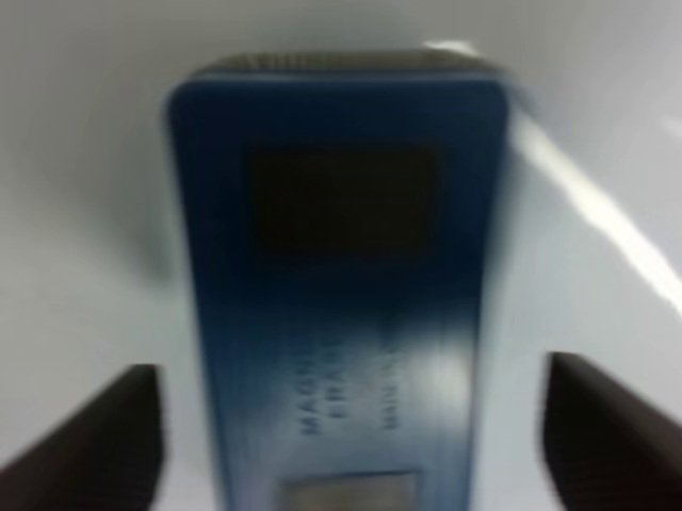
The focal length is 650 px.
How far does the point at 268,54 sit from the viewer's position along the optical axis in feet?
0.419

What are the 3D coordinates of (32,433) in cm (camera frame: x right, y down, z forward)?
(-7.1, 4.0, 14.9)

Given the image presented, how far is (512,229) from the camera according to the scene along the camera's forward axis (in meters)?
0.144

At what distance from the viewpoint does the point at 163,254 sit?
140mm

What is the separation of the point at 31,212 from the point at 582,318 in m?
0.122

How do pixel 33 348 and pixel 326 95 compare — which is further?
pixel 33 348

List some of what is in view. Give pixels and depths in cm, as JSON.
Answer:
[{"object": "blurred board eraser", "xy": [342, 266], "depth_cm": 11.2}]

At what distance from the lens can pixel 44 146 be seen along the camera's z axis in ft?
0.427

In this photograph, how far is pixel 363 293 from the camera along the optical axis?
0.374 feet

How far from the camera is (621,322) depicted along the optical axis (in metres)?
0.152

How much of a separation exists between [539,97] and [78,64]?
91 millimetres

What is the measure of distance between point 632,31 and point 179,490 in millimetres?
142

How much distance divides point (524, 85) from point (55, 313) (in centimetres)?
10.9

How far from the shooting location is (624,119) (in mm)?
135

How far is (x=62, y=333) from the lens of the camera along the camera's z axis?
0.142 meters

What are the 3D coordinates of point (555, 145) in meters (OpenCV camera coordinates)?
(0.045, -0.023, 0.138)

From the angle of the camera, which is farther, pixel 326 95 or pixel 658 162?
pixel 658 162
